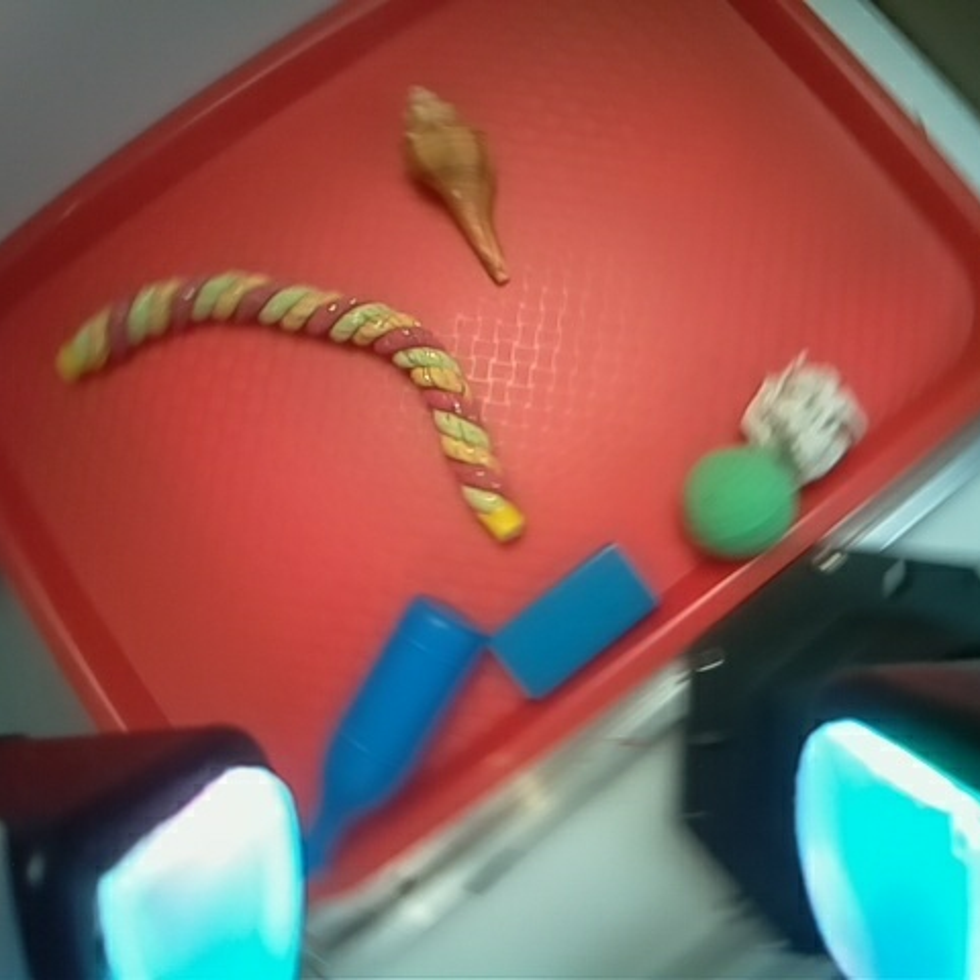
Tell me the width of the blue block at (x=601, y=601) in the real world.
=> 3.0 cm.
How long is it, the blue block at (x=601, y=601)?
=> 6.0 cm.
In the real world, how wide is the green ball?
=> 4.1 cm.
